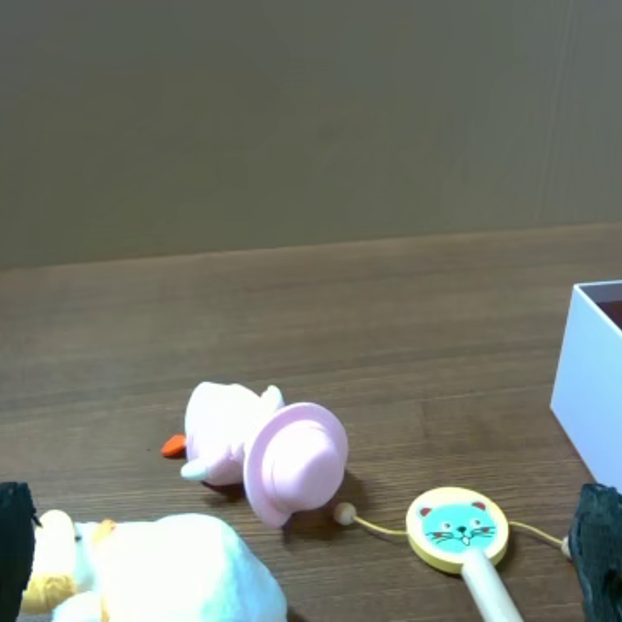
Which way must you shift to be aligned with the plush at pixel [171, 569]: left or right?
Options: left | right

left

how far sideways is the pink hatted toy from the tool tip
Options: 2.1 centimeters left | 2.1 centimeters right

2.1 centimeters left

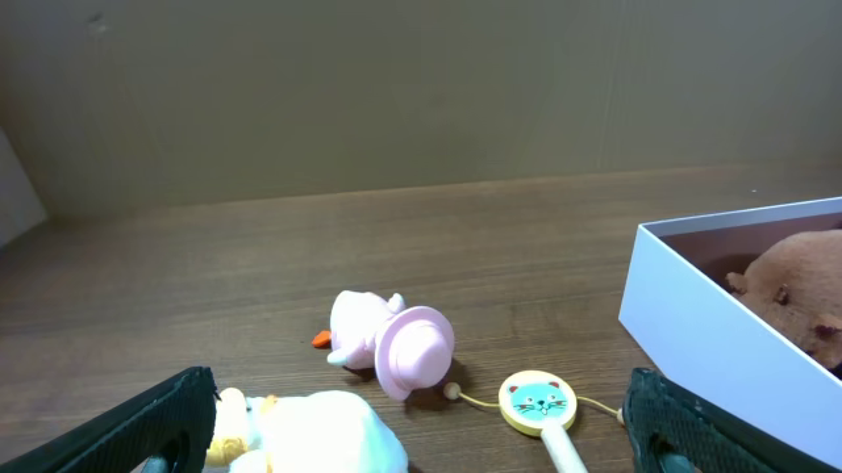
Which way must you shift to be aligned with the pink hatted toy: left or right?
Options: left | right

left

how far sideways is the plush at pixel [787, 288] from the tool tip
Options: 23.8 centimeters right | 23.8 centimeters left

23.8 centimeters right

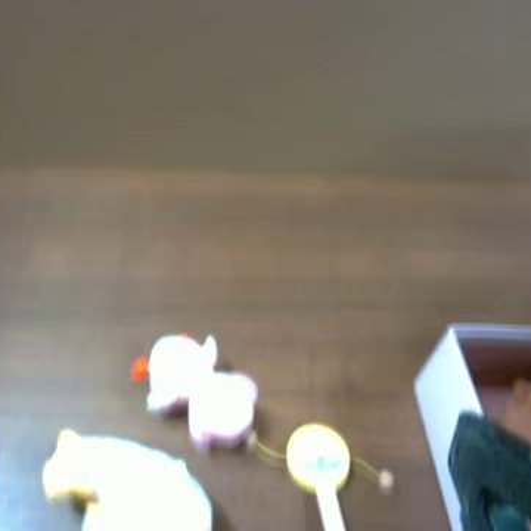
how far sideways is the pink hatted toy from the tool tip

0.5 centimeters left

